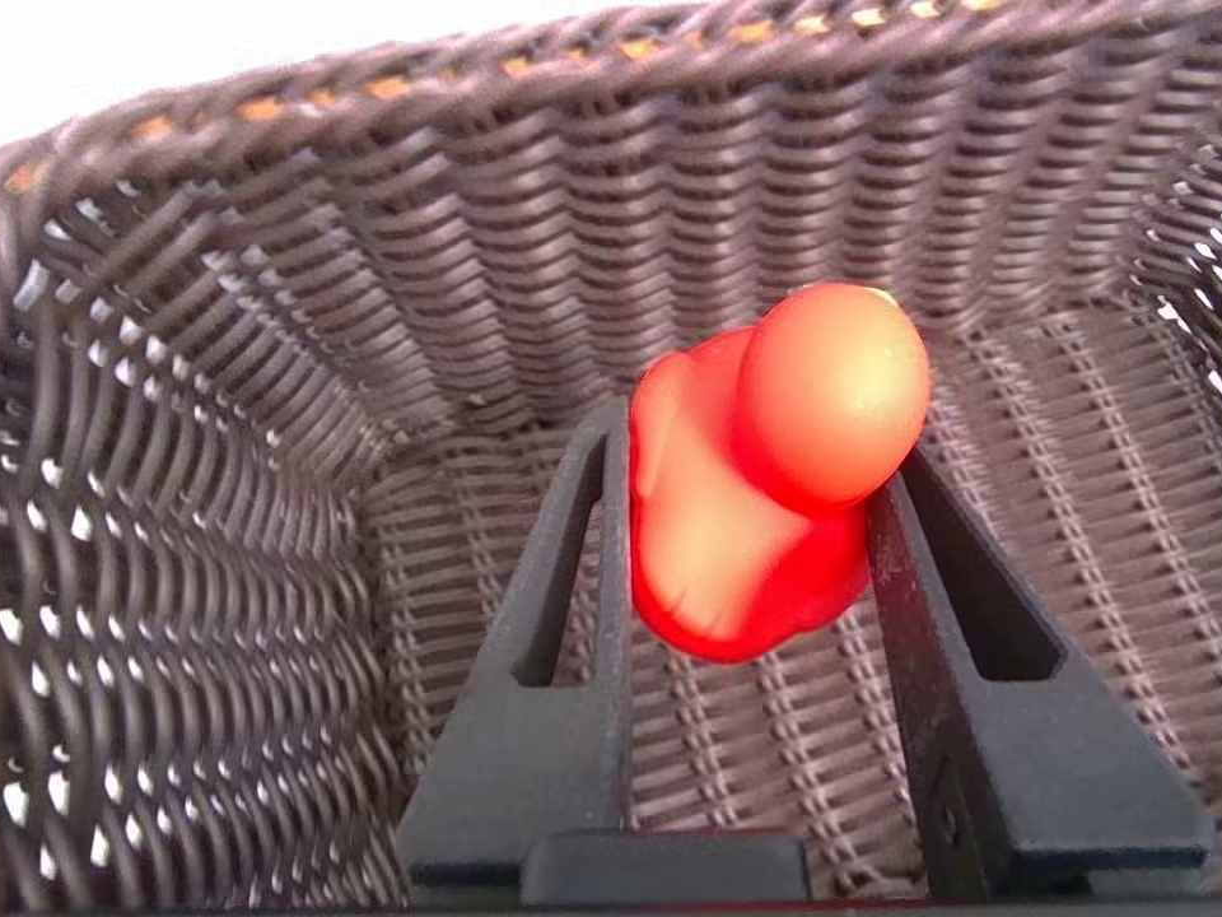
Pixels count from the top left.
Grasp planning: width of the small red rubber toy at column 783, row 460 in cm? Just the number.
3.2
Need depth of the small red rubber toy at column 783, row 460 from the camera. Report lengths in cm. Just the number.
9.4
